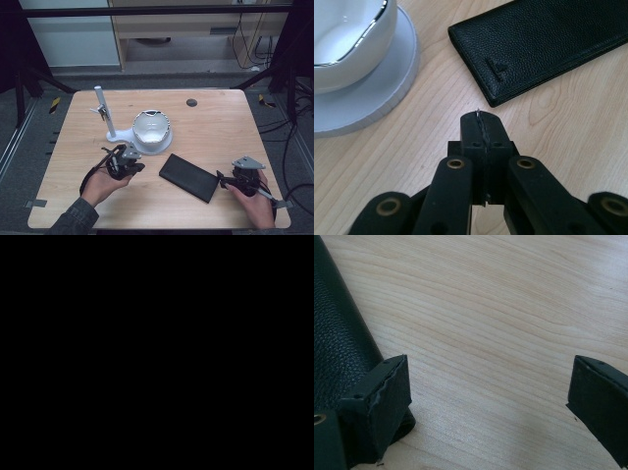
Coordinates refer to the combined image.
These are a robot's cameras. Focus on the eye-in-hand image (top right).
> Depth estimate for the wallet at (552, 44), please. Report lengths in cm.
approx. 20.6 cm
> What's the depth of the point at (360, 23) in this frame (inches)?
approx. 8.3 in
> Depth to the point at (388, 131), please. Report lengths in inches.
approx. 7.4 in
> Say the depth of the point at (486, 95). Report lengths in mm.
approx. 196 mm
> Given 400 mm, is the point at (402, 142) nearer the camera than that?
yes
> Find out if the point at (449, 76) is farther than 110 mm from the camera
yes
